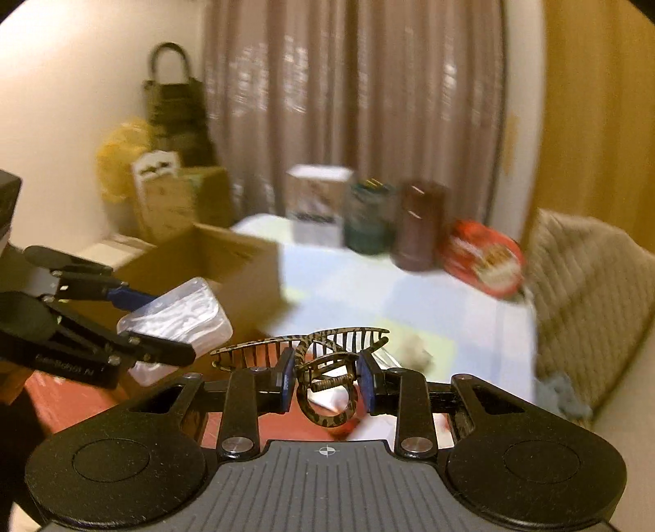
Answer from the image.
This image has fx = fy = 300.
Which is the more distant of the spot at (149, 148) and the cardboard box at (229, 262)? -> spot at (149, 148)
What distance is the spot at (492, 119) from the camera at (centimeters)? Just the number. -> 115.1
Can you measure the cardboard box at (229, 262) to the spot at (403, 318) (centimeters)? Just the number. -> 35.4
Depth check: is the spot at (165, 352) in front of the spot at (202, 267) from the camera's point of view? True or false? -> True.
